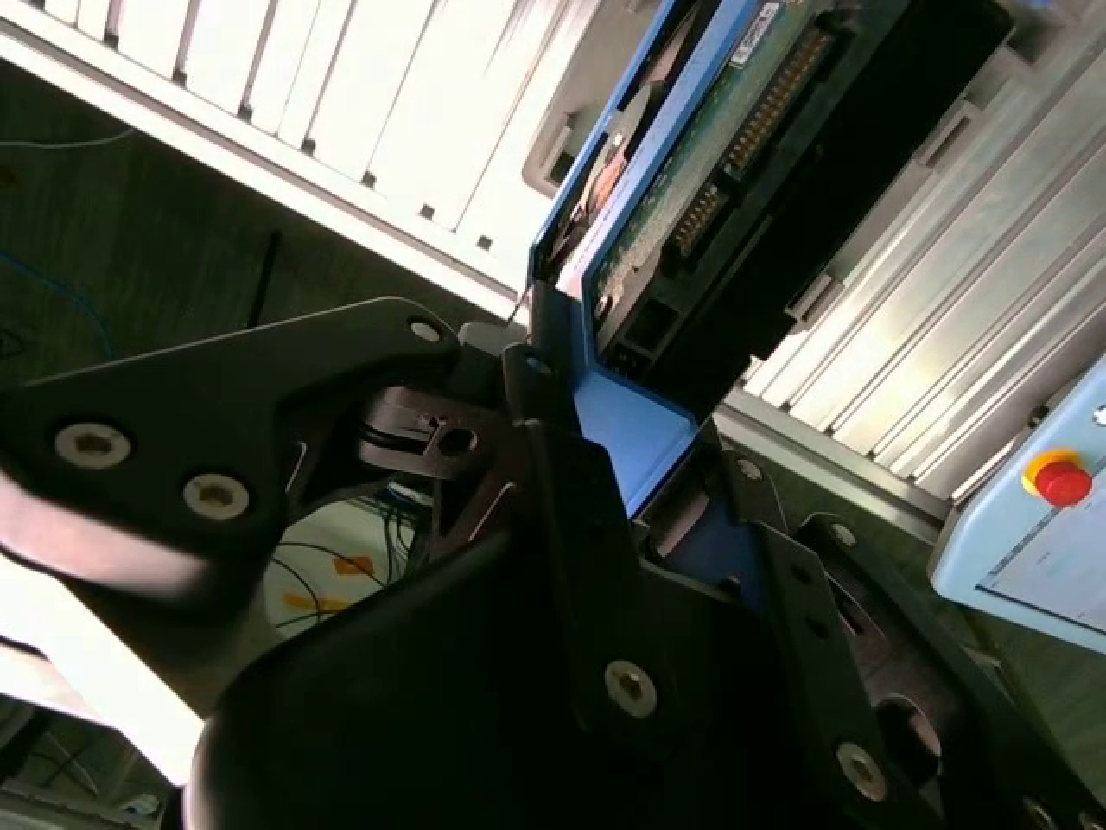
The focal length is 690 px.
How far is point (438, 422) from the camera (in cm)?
11.0
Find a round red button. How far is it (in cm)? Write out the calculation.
Pixel: (1060, 476)
Opposite edges: (1042, 453), (1071, 506)
Apparent size = √((1071 - 1042)² + (506 - 453)²) = 60 px
Physical size ≈ 3.8 cm
Distance = focal length × physical size / apparent size = 690 × 3.8 / 60 = 43.7 cm
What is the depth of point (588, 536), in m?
0.082
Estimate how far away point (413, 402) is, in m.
0.107
